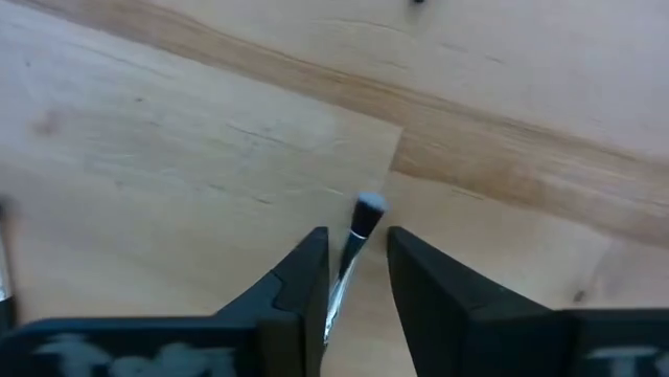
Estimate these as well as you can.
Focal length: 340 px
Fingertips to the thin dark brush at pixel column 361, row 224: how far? The gap is 0.6 centimetres.
